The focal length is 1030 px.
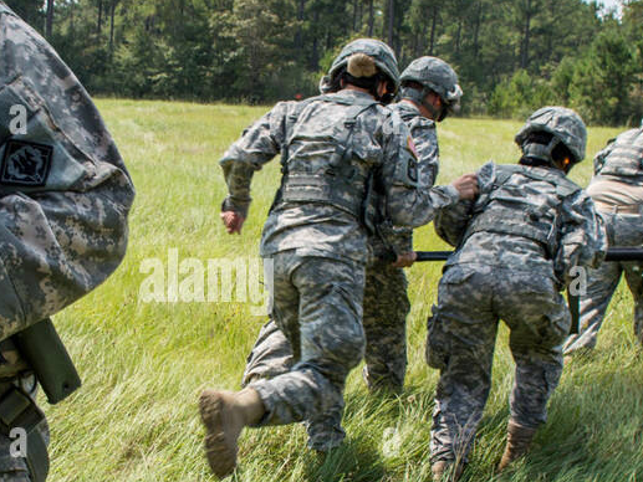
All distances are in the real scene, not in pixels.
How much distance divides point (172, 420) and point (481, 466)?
64.4 inches

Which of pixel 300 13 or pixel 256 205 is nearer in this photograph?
pixel 256 205

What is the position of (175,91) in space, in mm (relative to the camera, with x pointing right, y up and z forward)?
(-7935, 8069, 56163)

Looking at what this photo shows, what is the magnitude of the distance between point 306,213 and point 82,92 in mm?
3333

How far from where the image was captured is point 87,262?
6.69ft

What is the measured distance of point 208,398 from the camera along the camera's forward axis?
149 inches

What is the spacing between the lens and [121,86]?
56987 millimetres

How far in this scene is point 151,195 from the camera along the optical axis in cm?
1290

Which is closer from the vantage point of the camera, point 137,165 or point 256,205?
point 256,205

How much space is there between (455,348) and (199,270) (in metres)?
3.59

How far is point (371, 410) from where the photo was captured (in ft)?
19.5

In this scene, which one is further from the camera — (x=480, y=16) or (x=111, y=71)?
(x=480, y=16)

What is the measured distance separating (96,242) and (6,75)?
0.37 metres

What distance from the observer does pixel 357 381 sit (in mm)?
6303

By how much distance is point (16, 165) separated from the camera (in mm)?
1977

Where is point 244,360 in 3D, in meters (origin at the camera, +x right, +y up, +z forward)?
(-0.49, -0.76, 6.45)

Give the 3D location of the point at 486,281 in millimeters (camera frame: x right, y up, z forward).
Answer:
(835, -215, 5394)

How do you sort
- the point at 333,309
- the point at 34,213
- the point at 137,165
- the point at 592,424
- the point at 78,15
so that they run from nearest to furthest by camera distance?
the point at 34,213 < the point at 333,309 < the point at 592,424 < the point at 137,165 < the point at 78,15

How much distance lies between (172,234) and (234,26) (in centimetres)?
4802

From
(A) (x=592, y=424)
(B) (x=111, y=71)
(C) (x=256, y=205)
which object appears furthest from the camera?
(B) (x=111, y=71)

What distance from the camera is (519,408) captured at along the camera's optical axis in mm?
5540

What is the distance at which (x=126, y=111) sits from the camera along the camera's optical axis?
35.7 m

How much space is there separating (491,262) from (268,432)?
4.76ft
